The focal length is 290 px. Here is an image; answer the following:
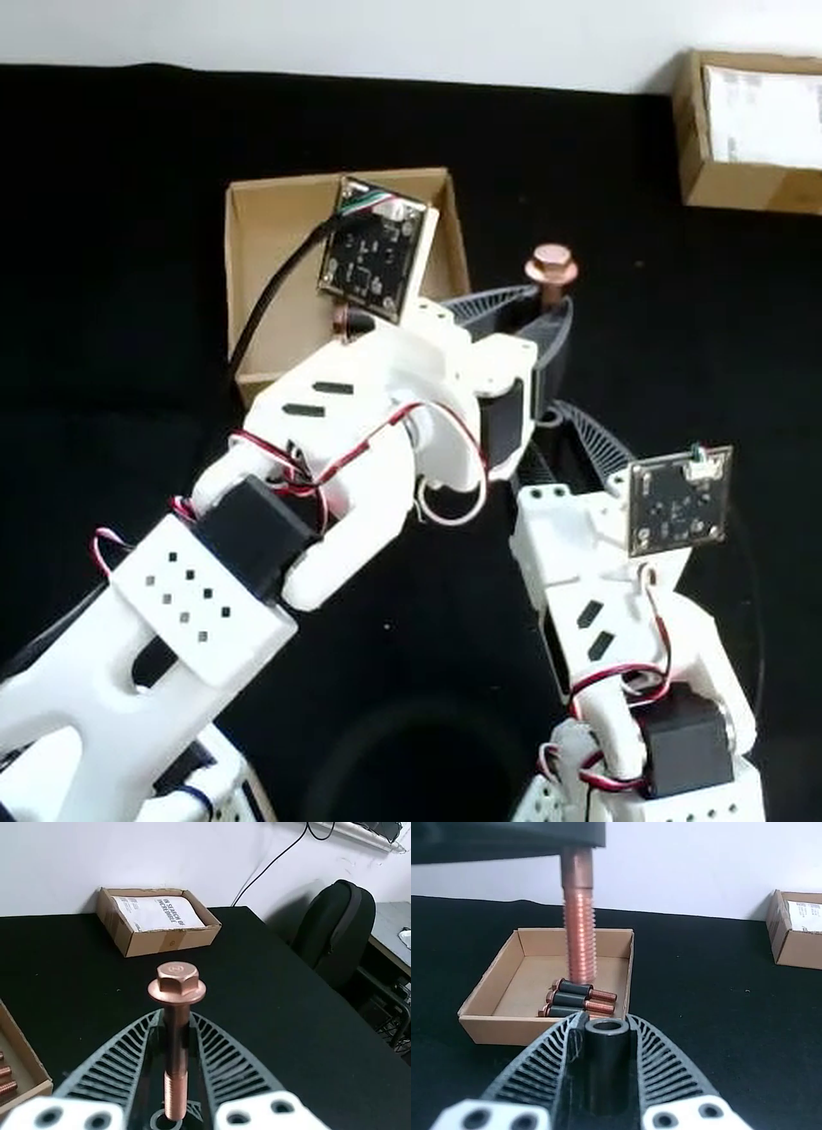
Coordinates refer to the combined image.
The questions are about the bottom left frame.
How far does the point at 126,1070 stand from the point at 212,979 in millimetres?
511

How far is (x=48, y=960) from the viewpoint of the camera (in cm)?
48.9

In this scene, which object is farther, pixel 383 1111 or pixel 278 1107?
pixel 383 1111

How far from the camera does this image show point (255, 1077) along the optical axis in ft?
0.297

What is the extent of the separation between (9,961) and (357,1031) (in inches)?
26.00

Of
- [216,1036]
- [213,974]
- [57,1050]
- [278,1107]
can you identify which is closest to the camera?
[278,1107]

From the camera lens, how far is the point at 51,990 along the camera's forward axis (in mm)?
436

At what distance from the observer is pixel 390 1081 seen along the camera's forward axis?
1.681ft

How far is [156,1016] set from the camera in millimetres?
126

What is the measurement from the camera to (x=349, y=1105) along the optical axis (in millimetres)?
431

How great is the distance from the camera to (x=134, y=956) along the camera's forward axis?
57.7 cm

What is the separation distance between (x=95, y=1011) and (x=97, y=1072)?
36.1 centimetres

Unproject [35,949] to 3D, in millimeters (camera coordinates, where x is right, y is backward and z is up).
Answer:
(-295, -501, 42)

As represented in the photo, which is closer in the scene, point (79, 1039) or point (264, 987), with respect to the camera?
point (79, 1039)

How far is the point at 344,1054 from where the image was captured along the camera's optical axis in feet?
1.742

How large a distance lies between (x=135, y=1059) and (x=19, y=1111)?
0.116ft

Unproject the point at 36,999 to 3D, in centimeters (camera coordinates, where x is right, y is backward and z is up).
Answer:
(-24.1, -41.2, -3.6)
